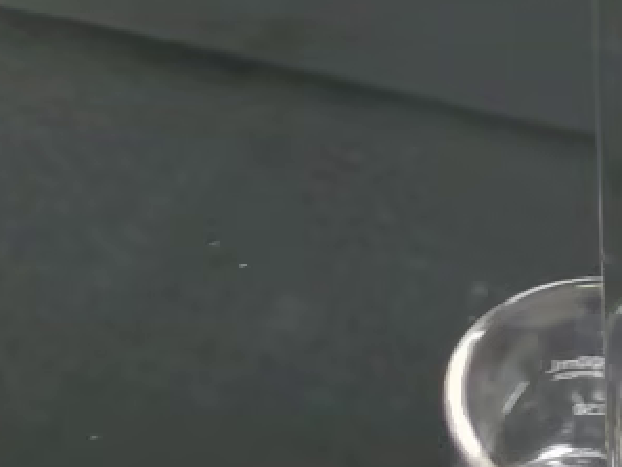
### Find the real distance, not the image one, between pixel (36,34) and pixel (32,89). Measure in m. Reply in plain English.
Just about 0.037 m.

### camera distance: pixel (407,421) less than pixel (86,206)? (yes/no)
yes

### Can you measure pixel (86,206) to pixel (409,103) (m)? Reply in plain English.
About 0.124 m apart.

